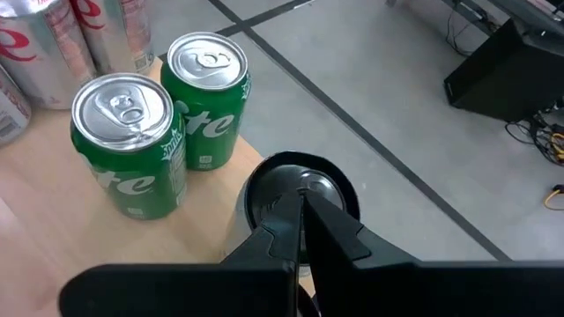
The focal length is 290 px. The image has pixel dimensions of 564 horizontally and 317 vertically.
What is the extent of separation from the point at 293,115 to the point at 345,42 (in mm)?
826

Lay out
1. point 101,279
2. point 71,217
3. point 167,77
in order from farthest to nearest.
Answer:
1. point 71,217
2. point 167,77
3. point 101,279

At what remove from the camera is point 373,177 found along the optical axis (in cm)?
156.1

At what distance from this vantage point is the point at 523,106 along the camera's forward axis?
1.936m

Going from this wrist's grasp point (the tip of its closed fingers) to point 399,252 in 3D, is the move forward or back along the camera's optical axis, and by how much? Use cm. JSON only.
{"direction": "back", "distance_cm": 4.8}

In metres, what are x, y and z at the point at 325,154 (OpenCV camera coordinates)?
(0.247, -0.003, 1.559)

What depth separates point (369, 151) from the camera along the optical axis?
5.385 ft

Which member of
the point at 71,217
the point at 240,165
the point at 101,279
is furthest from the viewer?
the point at 240,165

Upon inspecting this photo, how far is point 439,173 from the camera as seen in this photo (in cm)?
168.9

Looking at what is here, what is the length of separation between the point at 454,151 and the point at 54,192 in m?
2.035

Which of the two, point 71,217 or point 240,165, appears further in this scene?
point 240,165

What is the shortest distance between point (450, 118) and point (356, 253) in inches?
87.72

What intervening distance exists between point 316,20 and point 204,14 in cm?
81.1

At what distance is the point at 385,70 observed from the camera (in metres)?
2.021

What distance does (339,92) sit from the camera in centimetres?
180.7

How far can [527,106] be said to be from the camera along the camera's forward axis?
1924 mm

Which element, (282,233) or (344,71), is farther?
(344,71)

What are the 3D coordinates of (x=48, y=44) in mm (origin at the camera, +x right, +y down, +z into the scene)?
(-177, -85, 217)

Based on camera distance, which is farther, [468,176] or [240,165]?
[468,176]

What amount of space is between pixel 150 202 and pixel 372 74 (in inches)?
78.20

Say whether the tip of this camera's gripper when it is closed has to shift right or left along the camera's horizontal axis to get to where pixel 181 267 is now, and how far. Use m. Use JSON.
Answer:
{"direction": "left", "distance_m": 0.023}

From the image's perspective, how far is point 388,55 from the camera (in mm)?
2105

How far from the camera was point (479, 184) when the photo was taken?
1726 mm

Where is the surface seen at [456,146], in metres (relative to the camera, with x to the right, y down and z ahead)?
(1.136, -0.055, 1.832)

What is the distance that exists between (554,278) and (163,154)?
0.570 feet

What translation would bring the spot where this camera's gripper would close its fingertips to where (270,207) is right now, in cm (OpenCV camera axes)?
(-1.5, 0.4, 1.4)

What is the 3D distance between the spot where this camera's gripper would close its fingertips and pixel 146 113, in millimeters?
113
